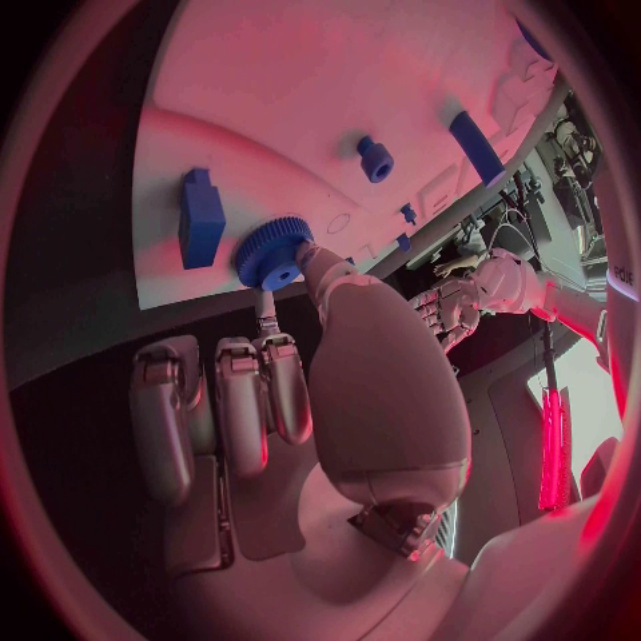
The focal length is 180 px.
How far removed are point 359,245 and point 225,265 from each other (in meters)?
0.170

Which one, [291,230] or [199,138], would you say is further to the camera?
[291,230]

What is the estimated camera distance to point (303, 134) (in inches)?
2.18

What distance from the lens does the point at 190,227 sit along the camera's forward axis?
0.151 ft

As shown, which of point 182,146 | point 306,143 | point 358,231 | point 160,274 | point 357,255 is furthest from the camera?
point 357,255

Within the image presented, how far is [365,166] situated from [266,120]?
0.044 metres

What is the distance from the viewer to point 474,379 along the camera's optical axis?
2002 millimetres

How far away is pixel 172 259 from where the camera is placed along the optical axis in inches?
3.18

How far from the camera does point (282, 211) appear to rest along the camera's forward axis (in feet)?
0.332

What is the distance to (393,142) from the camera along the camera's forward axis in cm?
7.6

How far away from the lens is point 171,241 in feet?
0.230

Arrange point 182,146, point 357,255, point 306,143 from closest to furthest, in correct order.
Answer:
point 182,146, point 306,143, point 357,255

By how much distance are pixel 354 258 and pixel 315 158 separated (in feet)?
0.666

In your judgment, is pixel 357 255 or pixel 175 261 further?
pixel 357 255

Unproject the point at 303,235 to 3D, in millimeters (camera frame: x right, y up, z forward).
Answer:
(-7, 44, 112)

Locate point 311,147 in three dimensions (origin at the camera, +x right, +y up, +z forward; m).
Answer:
(-0.001, 0.058, 0.063)

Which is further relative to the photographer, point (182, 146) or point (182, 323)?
point (182, 323)

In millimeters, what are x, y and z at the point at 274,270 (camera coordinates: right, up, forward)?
(-26, 26, 114)

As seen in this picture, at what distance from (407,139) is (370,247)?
159mm

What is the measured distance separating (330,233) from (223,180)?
0.109 meters

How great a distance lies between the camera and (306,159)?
0.220 ft

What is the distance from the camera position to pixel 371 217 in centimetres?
16.7

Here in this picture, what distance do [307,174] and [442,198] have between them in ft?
0.705
